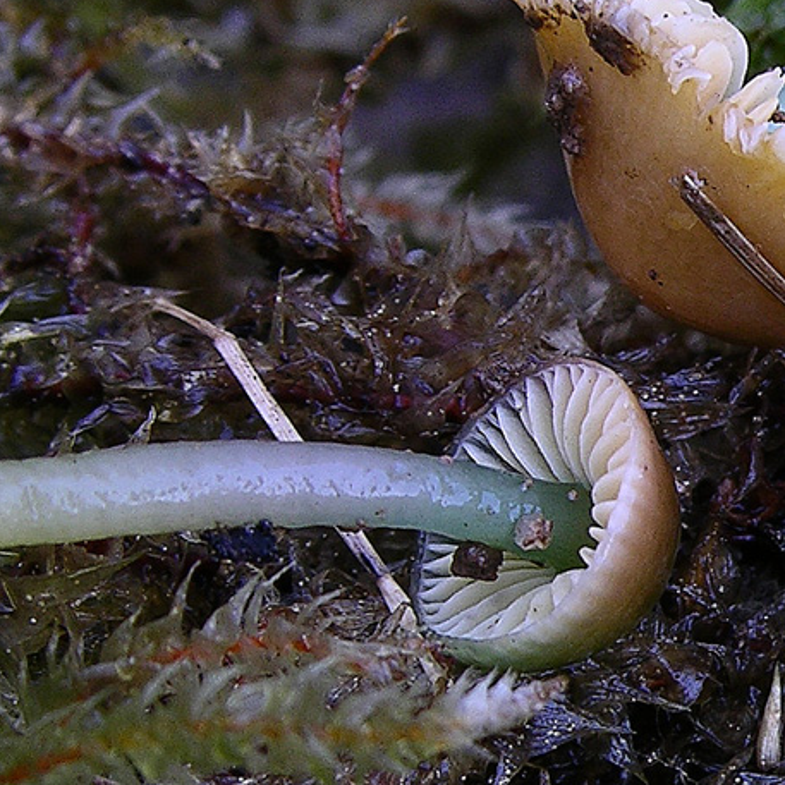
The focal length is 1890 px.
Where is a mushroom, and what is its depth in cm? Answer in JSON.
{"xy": [622, 524], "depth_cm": 6.5}
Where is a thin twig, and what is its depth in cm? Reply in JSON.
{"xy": [289, 437], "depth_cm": 7.3}
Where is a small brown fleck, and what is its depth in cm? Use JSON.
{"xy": [567, 107], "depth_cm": 6.9}
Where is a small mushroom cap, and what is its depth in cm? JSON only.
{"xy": [741, 169], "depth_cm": 6.5}
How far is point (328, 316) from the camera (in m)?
0.076
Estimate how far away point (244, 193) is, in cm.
8.0
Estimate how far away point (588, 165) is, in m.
0.070
